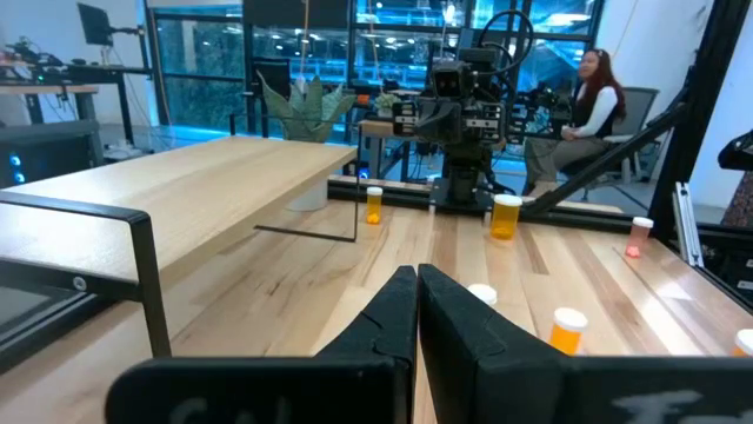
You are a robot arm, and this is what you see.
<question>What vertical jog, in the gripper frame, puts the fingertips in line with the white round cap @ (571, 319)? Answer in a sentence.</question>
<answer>For the arm to point straight at the white round cap @ (571, 319), its up/down shift in the gripper's own frame is 140mm down.</answer>
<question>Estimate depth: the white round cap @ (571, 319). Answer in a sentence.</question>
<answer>Looking through the camera, the white round cap @ (571, 319) is about 325mm away.</answer>
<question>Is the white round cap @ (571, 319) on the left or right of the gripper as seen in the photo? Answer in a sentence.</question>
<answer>With the gripper as reference, the white round cap @ (571, 319) sits to the right.</answer>
